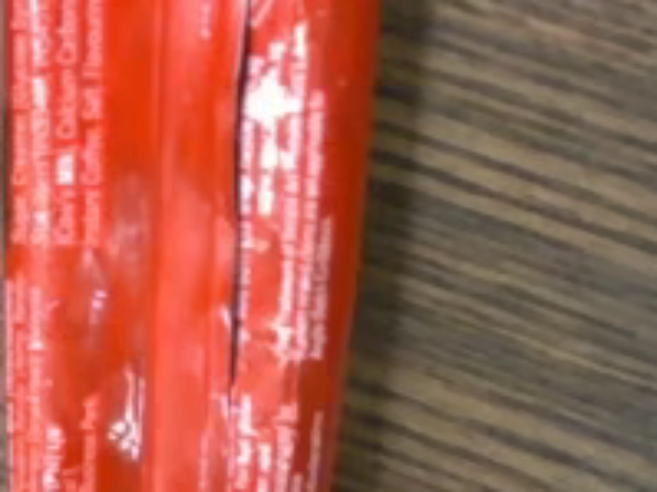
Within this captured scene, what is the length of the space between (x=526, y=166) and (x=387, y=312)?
0.02 meters

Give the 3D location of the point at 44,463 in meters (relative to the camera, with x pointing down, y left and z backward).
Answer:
(0.017, 0.022, -0.080)

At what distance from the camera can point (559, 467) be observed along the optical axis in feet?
0.30

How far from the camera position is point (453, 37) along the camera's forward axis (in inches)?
3.57

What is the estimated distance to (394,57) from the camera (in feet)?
0.30

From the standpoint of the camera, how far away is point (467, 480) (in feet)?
0.30

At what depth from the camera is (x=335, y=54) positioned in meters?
0.08

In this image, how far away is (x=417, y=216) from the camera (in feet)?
0.30

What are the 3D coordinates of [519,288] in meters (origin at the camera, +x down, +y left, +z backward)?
(0.004, -0.015, -0.092)

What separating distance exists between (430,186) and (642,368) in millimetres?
23

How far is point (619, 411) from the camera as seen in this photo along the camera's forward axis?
9.2 centimetres

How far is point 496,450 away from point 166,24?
0.04m

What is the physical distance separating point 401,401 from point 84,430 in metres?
0.03

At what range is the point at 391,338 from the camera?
0.303 ft

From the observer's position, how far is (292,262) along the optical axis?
79 mm

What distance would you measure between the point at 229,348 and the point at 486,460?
27mm

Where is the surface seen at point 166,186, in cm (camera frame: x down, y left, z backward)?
(-0.4, 1.2, -7.8)
